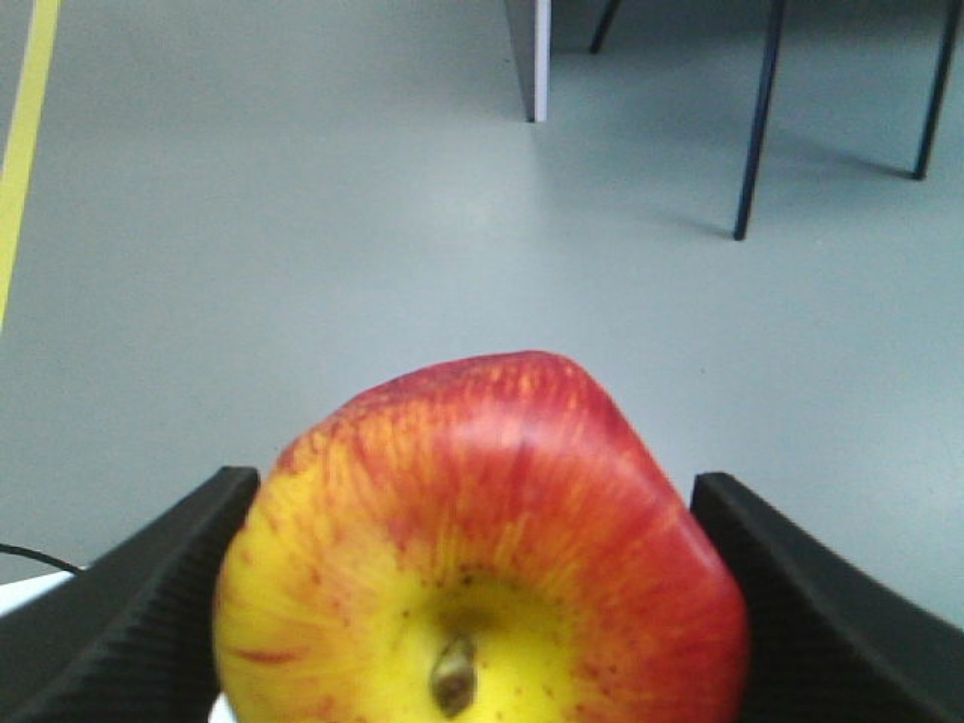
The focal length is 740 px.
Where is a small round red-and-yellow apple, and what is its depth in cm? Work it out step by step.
Position in the image: (482, 526)
Edges: (235, 536), (705, 536)
Size in pixels = 705 - 235 = 470 px
Real size ~ 6.4 cm
Distance = focal length * real size / size in pixels = 740 * 6.4 / 470 = 10.1 cm
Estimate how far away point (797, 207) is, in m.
1.335
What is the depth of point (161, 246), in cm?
138.0
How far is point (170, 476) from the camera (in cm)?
120.0
